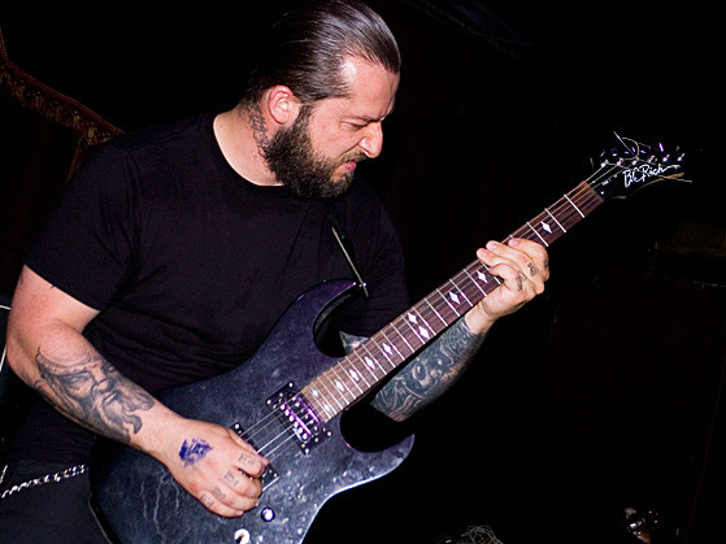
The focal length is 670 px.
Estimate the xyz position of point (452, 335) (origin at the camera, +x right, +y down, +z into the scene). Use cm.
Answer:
(30, 21, 224)

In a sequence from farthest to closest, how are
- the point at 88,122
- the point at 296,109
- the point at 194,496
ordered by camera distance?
the point at 88,122 → the point at 296,109 → the point at 194,496

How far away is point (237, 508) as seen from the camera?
1754 mm

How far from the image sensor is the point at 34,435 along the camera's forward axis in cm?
192

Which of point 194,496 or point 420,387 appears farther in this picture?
point 420,387

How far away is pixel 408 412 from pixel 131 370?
95 centimetres

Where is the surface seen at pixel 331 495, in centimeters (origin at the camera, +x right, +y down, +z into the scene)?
(-9, 62, 188)

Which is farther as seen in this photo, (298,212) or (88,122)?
(88,122)

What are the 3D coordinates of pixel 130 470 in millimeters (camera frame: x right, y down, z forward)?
(-627, 536, 1823)

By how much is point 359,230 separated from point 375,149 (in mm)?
315

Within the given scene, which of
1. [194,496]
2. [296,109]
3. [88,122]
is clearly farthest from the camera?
[88,122]

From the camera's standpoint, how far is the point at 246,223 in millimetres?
2076

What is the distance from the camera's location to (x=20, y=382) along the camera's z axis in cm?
243

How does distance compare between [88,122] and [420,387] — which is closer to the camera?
[420,387]

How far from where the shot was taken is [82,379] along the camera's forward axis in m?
1.79

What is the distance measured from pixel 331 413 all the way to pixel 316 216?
66 cm

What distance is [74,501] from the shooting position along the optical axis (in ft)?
6.03

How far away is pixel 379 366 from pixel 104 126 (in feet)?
7.66

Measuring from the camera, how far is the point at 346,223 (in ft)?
7.54

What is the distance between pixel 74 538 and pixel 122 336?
561mm

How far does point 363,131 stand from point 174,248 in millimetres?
672

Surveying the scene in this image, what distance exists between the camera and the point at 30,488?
71.7 inches

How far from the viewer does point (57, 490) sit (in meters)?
1.83
